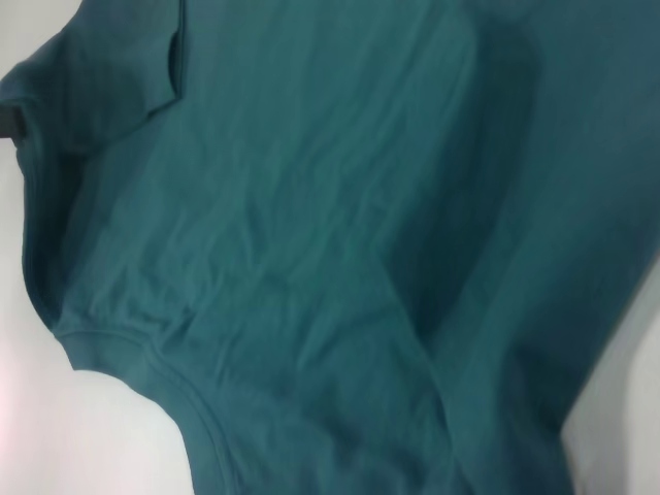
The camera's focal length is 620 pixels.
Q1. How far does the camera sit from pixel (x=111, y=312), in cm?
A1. around 38.3 cm

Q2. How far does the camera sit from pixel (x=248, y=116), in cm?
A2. around 34.4 cm

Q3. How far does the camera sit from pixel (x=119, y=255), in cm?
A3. around 39.3 cm

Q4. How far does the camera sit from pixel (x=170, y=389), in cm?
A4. around 32.4 cm

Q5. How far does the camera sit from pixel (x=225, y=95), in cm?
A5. around 36.1 cm

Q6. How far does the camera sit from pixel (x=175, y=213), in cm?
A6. around 36.5 cm

